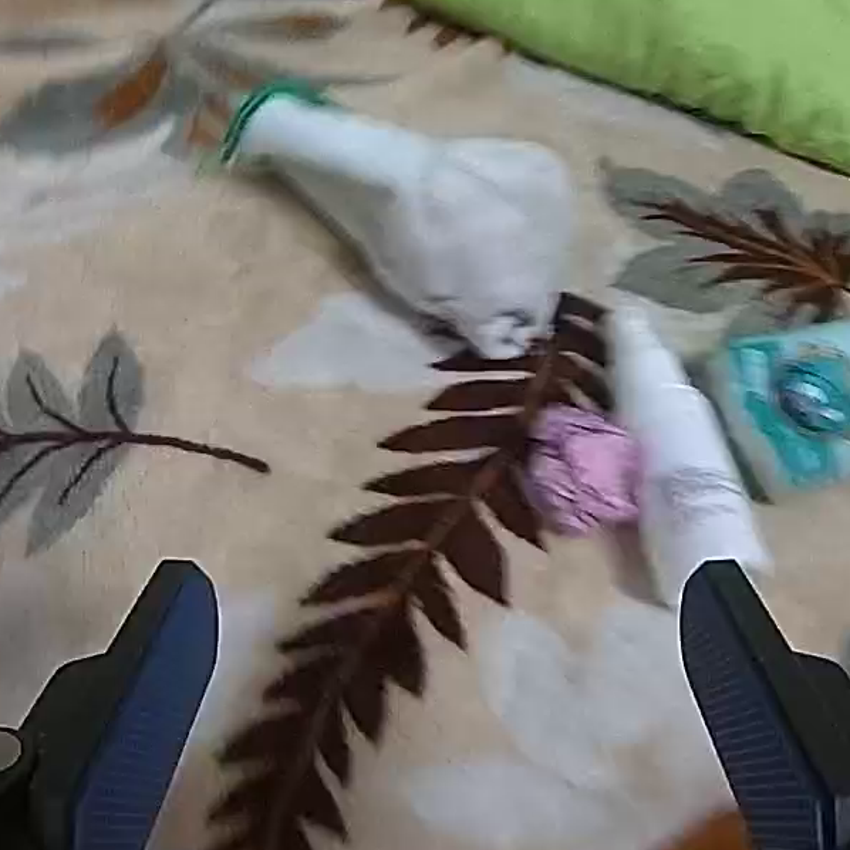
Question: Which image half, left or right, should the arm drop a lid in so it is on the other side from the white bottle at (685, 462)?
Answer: left

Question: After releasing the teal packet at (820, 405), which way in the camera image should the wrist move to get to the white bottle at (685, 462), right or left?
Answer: left

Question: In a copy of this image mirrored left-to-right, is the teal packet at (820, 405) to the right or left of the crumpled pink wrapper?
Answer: left

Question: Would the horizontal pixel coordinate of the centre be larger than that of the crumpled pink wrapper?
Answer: no

